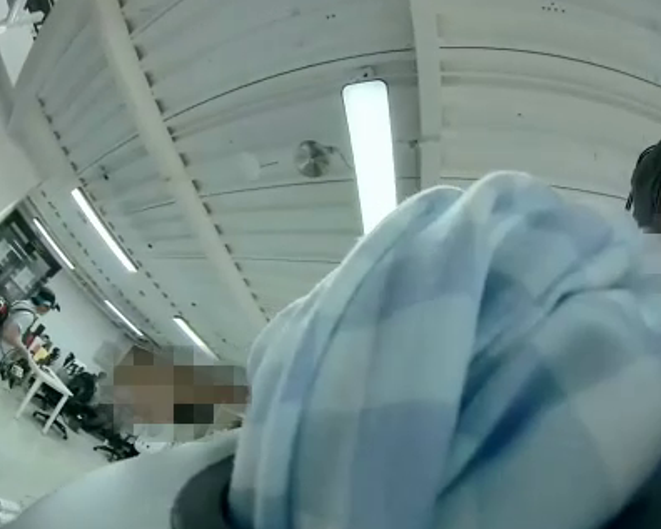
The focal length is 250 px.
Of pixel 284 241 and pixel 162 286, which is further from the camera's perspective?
pixel 162 286

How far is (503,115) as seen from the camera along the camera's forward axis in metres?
1.18

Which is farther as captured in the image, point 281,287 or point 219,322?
point 219,322

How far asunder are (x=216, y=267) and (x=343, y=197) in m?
1.65

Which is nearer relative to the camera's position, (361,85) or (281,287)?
(361,85)

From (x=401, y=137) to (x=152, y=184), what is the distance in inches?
96.55

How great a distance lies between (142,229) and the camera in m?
2.91

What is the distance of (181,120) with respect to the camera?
177.1 centimetres

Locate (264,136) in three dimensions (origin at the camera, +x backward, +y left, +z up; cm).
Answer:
(-170.8, 46.5, 93.3)

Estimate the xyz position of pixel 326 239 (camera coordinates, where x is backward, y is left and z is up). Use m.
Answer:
(-2.169, 0.036, 0.217)

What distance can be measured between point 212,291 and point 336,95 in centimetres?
292.4

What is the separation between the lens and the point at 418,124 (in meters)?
1.37

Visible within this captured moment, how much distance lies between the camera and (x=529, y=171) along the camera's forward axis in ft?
4.24

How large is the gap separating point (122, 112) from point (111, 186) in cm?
114.9

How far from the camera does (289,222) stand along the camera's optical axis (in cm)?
217.6

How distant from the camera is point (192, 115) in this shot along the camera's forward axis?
1.72 meters

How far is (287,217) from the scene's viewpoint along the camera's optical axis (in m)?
2.15
